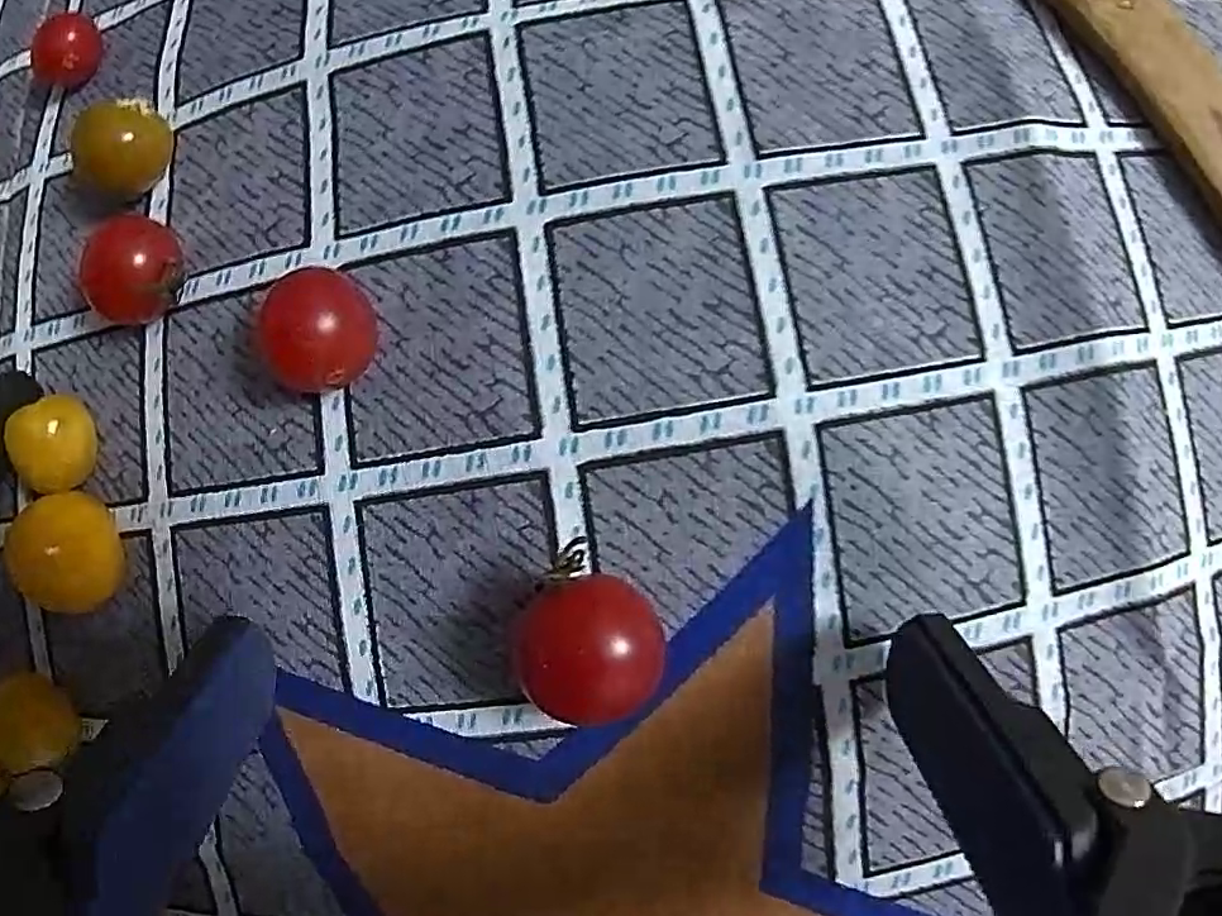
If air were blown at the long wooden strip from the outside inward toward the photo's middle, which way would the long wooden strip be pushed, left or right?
left
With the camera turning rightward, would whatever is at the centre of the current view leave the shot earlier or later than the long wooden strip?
earlier
